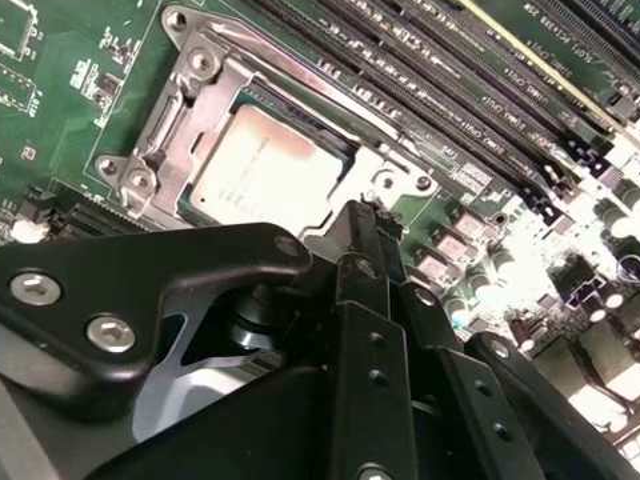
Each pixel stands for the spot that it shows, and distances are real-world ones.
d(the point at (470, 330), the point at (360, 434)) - 15.7 cm.
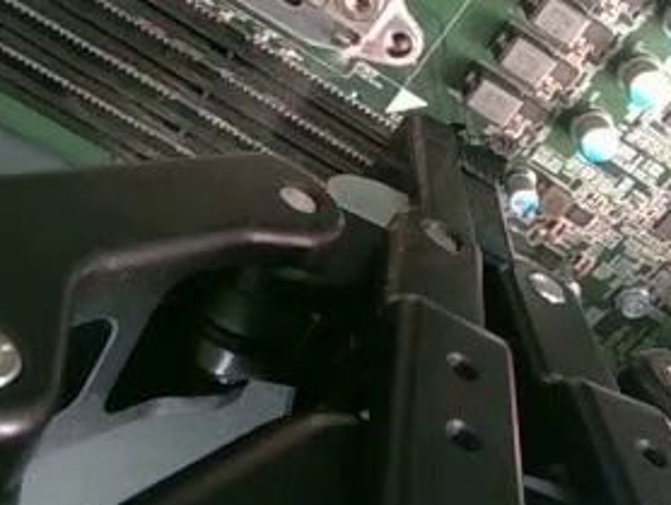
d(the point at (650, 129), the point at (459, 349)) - 12.2 cm.
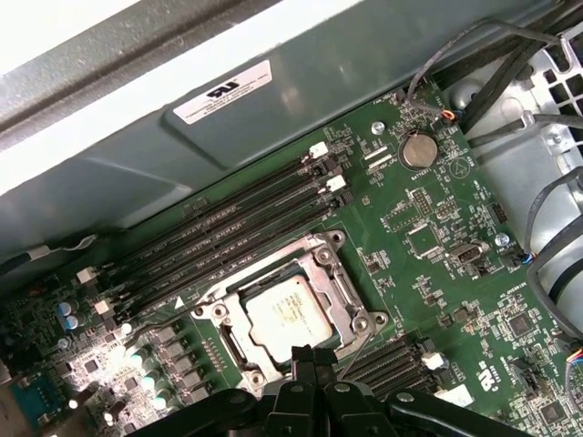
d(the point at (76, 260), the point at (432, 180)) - 22.1 cm.
